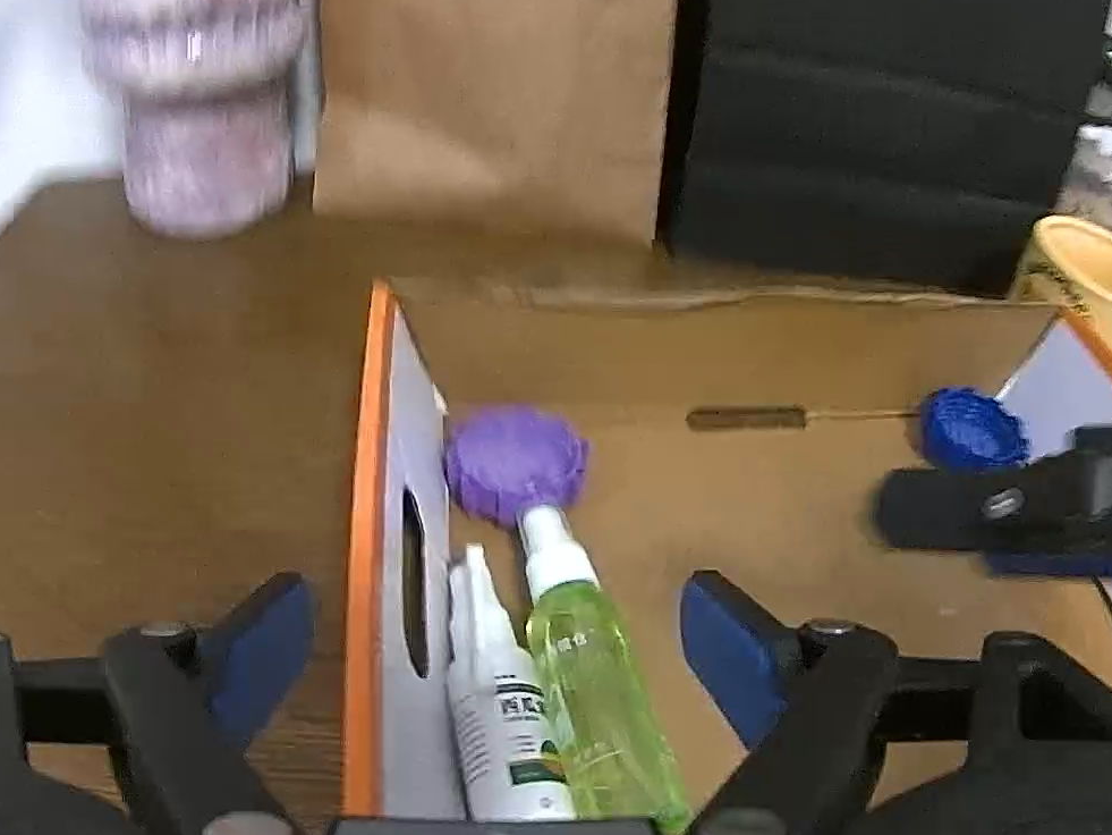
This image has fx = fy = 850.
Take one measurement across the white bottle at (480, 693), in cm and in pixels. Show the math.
Physical size ≈ 2.6 cm
Edge pixels: (449, 703), (534, 678)
Size in the image = √((534 - 449)² + (703 - 678)²) = 89 px
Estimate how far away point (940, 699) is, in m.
0.09
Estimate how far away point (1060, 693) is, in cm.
7.5
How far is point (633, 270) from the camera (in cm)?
46.8
